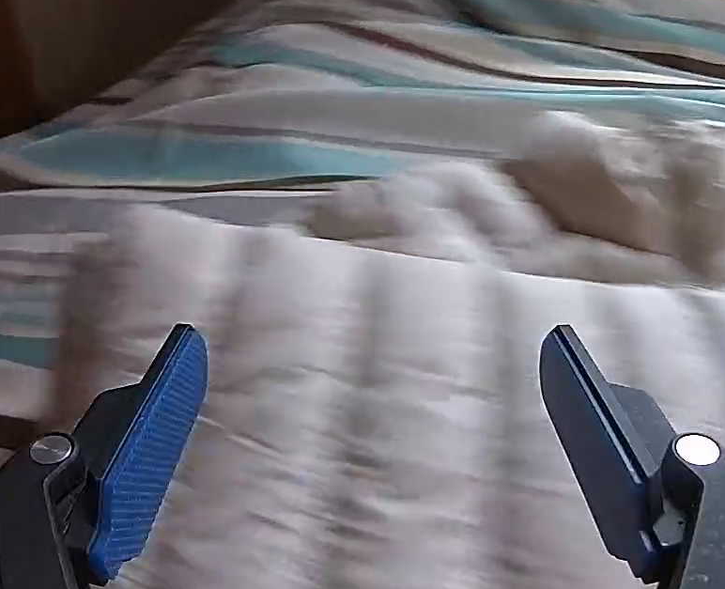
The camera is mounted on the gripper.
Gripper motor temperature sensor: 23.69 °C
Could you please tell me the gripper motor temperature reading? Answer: 23.69 °C
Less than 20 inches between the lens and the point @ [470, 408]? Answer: Yes.
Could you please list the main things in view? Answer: Striped bedding, white quilted fabric, gripper fingers
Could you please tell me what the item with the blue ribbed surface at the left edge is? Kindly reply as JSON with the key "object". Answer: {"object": "gripper finger"}
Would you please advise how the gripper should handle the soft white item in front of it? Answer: Pinch a fold of the fabric gently and lift it slowly so it doesn't snag or tear.
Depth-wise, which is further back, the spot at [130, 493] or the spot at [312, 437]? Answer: The spot at [312, 437].
